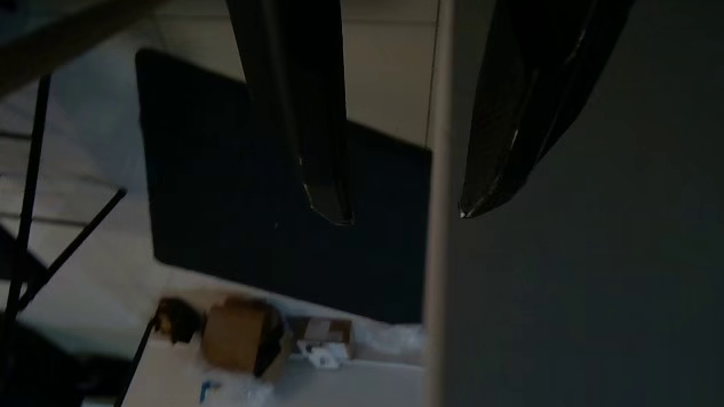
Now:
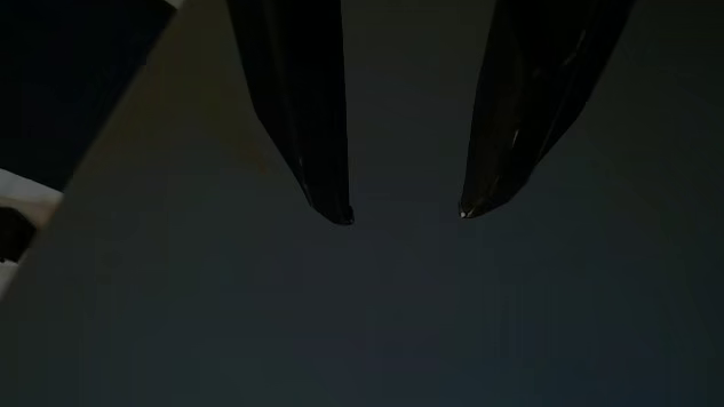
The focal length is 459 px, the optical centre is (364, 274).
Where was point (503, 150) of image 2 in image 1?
on the gripper
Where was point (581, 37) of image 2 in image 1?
on the gripper
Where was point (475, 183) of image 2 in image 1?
on the gripper
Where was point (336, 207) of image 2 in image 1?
on the gripper
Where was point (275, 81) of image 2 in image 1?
on the gripper
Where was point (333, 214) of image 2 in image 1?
on the gripper
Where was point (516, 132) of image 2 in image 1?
on the gripper
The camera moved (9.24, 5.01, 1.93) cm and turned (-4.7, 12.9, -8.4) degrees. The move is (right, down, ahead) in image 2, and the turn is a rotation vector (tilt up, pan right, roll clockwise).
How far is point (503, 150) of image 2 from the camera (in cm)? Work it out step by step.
Same point in image 1: it moves with the camera, so can't triangulate
Depth by eye ≈ 8.4 cm
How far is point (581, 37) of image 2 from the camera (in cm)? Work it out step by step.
Same point in image 1: it moves with the camera, so can't triangulate
Depth by eye ≈ 6.4 cm
